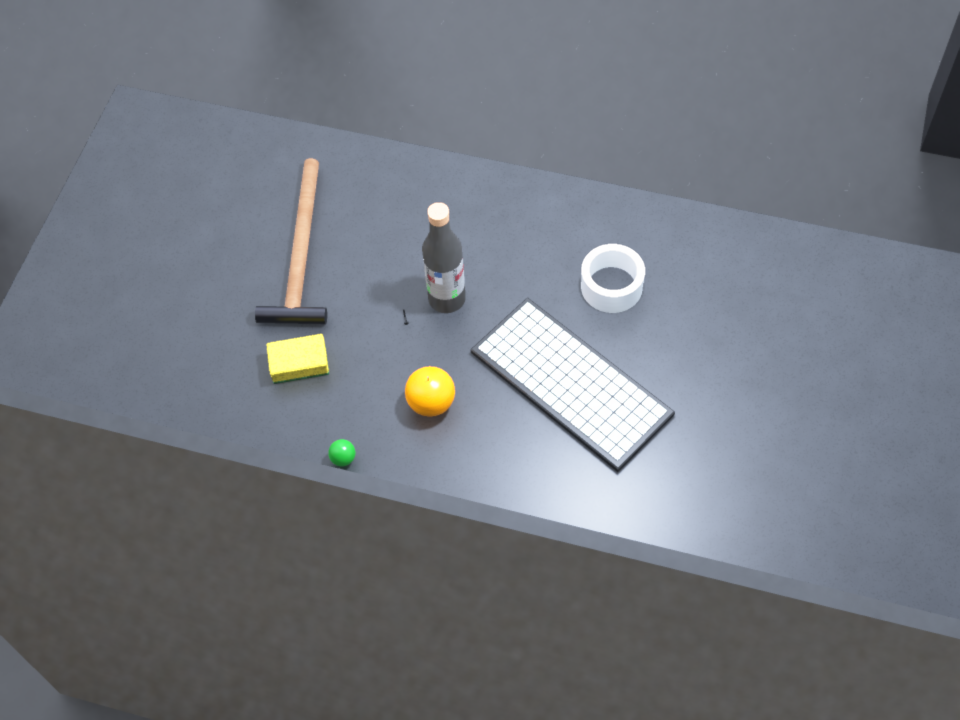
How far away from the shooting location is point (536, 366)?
83.38 inches

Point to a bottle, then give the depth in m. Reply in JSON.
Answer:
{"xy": [443, 262], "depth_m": 2.066}

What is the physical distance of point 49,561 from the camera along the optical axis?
1999 millimetres

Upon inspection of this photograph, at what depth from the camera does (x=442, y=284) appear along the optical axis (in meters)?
2.116

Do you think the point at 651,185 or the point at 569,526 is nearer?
the point at 569,526

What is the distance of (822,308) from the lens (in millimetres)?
2169

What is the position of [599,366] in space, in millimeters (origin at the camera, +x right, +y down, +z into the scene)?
(182, 10, 2111)

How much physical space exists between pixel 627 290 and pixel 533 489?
1.150 ft

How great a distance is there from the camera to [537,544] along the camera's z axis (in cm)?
143.6

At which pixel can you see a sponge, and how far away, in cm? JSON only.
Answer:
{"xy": [297, 359], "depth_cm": 211.7}

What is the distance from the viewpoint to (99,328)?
219.6 cm

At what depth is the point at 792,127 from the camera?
3480 mm

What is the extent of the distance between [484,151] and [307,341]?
4.783ft

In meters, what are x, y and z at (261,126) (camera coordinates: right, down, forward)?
(-0.377, -0.403, 2.391)

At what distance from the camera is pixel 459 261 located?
2.088 metres

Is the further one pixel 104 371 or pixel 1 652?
pixel 1 652

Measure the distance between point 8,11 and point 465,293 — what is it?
2.188 metres

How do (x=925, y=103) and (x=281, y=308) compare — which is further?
(x=925, y=103)

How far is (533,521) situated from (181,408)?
0.867m
